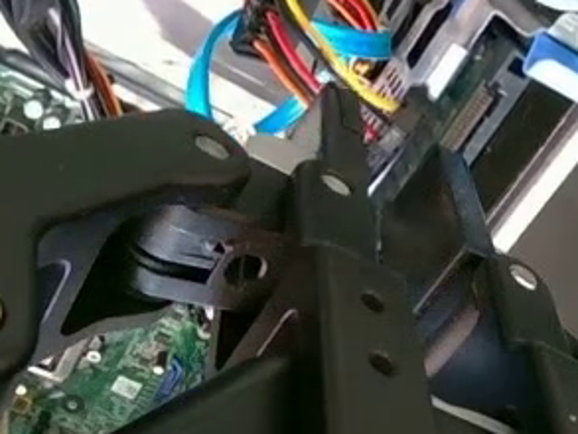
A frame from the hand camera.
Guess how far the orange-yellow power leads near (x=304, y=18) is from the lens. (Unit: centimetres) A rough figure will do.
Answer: I'd estimate 18 centimetres.
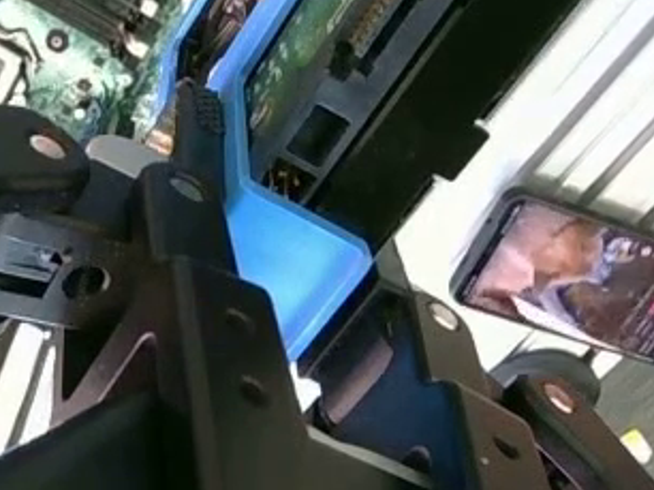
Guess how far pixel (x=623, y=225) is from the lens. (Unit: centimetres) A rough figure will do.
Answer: I'd estimate 50 centimetres.
